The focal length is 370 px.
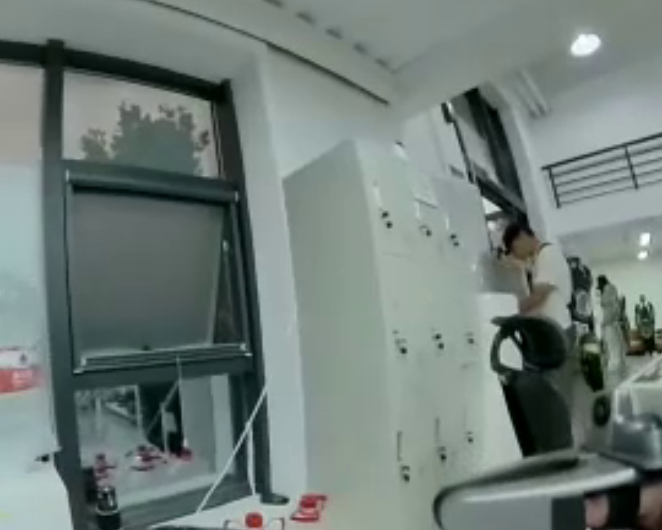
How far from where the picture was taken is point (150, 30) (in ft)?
4.95

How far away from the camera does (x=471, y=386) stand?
70.17 inches

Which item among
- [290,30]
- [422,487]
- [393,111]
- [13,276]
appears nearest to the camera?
[13,276]

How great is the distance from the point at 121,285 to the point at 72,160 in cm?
56.8

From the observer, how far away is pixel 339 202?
149.8cm

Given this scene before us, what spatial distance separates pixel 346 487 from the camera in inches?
52.20

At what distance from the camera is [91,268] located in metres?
1.28

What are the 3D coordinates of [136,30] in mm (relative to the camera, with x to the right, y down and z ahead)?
(-785, -1133, 1471)

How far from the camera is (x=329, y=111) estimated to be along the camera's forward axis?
221.3cm

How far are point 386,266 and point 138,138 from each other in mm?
1270

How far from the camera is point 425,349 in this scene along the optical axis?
4.875 feet

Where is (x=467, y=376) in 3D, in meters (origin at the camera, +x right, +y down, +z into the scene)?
(0.653, 0.489, 1.752)

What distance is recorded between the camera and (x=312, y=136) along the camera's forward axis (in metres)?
2.02

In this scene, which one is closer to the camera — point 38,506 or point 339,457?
point 38,506

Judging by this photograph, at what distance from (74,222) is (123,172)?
1.000 feet

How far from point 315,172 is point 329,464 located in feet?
3.90

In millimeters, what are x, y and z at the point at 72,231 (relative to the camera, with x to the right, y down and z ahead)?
(-993, -178, 1239)

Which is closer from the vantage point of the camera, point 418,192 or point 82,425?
point 82,425

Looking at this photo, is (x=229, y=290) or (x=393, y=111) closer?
(x=229, y=290)

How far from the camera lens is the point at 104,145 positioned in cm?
146.4

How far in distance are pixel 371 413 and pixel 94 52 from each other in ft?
6.62

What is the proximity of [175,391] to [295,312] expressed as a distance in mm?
713

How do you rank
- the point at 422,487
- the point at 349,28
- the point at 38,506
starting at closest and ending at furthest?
the point at 38,506
the point at 422,487
the point at 349,28
